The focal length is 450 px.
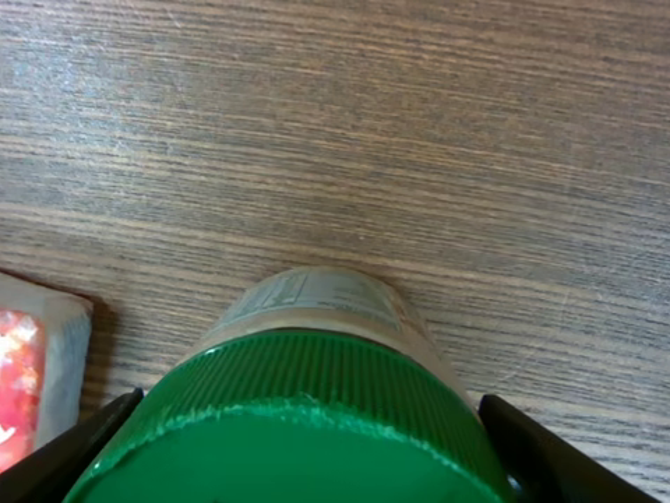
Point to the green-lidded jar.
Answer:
[314,302]

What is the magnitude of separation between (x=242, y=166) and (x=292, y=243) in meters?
0.03

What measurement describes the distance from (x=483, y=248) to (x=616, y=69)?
5.7 centimetres

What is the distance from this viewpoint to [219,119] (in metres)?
0.13

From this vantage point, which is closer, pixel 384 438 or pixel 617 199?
pixel 384 438

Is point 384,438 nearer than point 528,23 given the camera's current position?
Yes

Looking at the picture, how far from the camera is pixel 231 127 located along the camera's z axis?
126 millimetres

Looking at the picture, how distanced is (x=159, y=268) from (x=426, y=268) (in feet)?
0.26

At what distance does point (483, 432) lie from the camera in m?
0.08

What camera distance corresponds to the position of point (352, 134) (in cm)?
12.6

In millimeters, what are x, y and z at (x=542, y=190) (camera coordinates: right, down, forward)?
(57, -17, 127)

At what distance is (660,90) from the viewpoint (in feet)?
0.40

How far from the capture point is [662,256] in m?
0.13

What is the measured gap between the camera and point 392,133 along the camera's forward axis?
12.5 cm

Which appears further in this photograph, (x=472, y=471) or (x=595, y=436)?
(x=595, y=436)

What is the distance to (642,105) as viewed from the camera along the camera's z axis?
122 millimetres

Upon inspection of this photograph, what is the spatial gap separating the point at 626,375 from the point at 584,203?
0.169 feet

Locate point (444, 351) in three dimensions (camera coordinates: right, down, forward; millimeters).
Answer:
(32, 29, 134)
